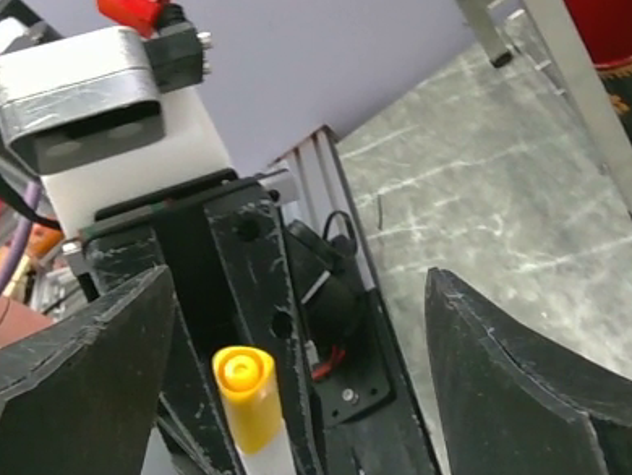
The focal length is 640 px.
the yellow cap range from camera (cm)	12.7
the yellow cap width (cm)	1.1
